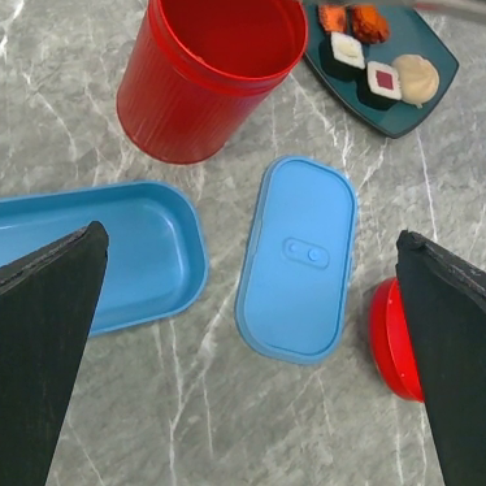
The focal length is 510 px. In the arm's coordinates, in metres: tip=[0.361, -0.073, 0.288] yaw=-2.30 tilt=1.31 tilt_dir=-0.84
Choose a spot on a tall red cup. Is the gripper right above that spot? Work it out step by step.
Tall red cup: at (217, 43)
Going straight down, the gripper lands at: (119, 331)
Error right in the picture ≈ 0.043 m
Error up in the picture ≈ 0.230 m
Picture right, in the arm's axes = (cos(yaw), sin(yaw)) = (cos(-2.30), sin(-2.30)) = (-0.666, -0.746)
Picture up, in the arm's axes = (-sin(yaw), cos(yaw)) = (0.746, -0.666)
Move = error right * picture right + error up * picture up = 0.043 * (-0.666, -0.746) + 0.230 * (0.746, -0.666) = (0.143, -0.185) m
Target = tip + move = (0.361, -0.073) + (0.143, -0.185) = (0.504, -0.258) m
Length of the move = sqrt(0.143^2 + (-0.185)^2) = 0.234 m
Lined up (within 0.02 m)? 0.234 >= 0.02, so no
